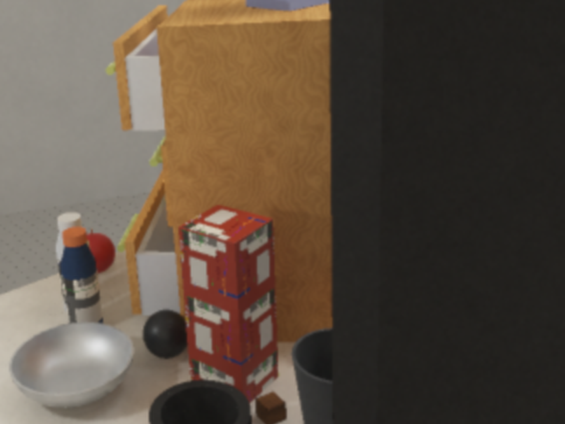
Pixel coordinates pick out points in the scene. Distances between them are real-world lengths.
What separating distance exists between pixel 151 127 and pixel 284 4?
205 mm

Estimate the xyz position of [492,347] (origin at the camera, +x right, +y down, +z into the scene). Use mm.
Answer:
(76, 50, 296)

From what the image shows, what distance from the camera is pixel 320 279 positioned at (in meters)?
0.89

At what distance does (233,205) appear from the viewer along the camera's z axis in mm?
860

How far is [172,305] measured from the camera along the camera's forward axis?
94.9 centimetres

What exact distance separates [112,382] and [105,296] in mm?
249

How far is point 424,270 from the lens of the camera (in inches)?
9.93

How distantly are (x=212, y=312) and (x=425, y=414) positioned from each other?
1.733ft

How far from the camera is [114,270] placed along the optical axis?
109.8 cm

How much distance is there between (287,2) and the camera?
827 millimetres

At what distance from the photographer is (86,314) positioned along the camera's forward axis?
3.046 feet

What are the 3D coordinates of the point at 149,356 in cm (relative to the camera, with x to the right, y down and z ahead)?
(-16.0, 17.3, 90.3)

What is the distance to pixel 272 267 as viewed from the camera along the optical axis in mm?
807

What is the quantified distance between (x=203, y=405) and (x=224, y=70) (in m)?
0.35
